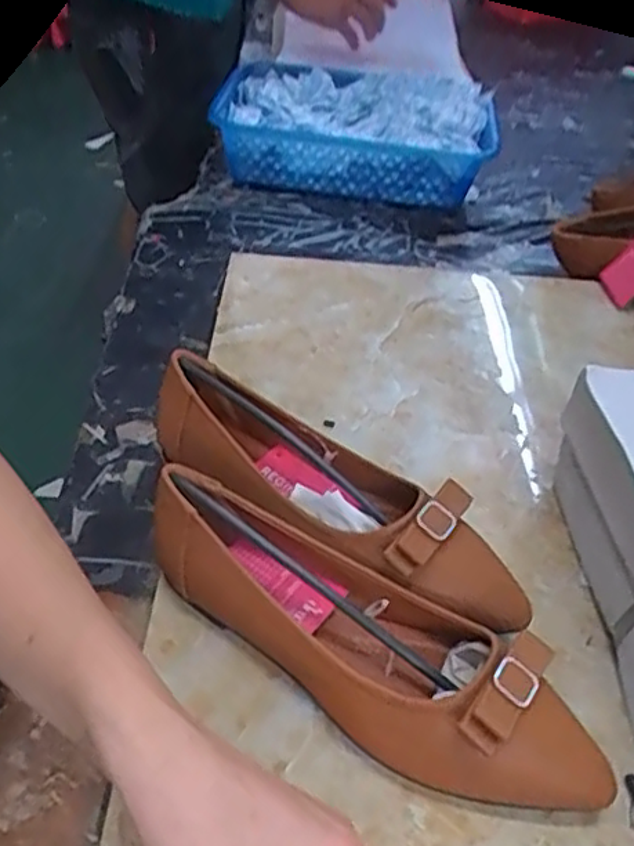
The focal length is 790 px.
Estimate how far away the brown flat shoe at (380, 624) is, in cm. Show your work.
Opposite edges: (155, 555), (613, 777)
Physical size across the line of sight ≈ 26.4 cm
Apparent size = √((613 - 155)² + (777 - 555)²) = 509 px
Distance = focal length · physical size / apparent size = 790 · 26.4 / 509 = 41.0 cm
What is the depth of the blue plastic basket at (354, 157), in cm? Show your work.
Opposite edges: (208, 117), (496, 153)
Physical size across the line of sight ≈ 34.9 cm
Apparent size = √((496 - 208)² + (153 - 117)²) = 290 px
Distance = focal length · physical size / apparent size = 790 · 34.9 / 290 = 95.1 cm
